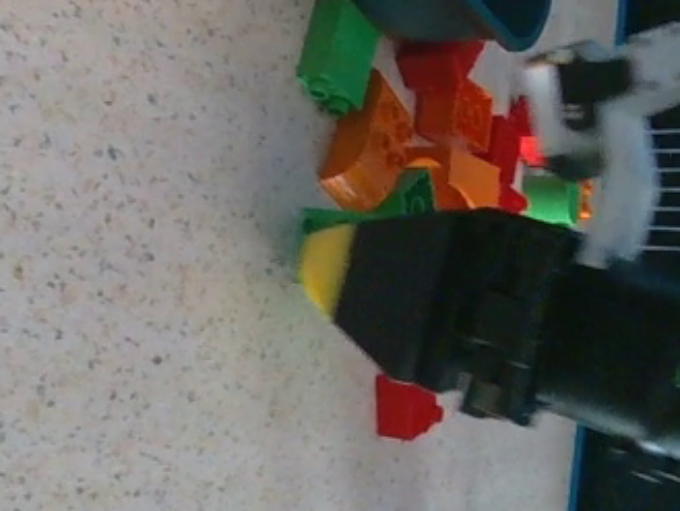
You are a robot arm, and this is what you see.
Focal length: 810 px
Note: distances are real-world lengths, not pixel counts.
<question>How far are the spot at (577, 468) and the spot at (577, 160) from each other?</question>
<answer>Approximately 55.6 cm</answer>
<question>The spot at (422, 497): less than 80 cm from camera? Return a boolean.</question>
<answer>True</answer>
<question>hey which is further back, the spot at (577, 160) or the spot at (1, 404)</question>
<answer>The spot at (577, 160)</answer>
<question>What's the z-distance of the spot at (151, 224) from the camera?</question>
<answer>Approximately 27.2 cm</answer>
<question>How much distance lies between the spot at (151, 224) and the spot at (1, 404), point to point?</question>
<answer>Approximately 8.1 cm</answer>
<question>how far apart the spot at (530, 381) and the spot at (422, 497)</question>
<answer>Approximately 23.4 cm</answer>
<question>Depth to the spot at (577, 468), please.</question>
<answer>Approximately 76.4 cm</answer>
<question>Find the depth of the spot at (530, 381).</question>
<answer>Approximately 25.9 cm</answer>
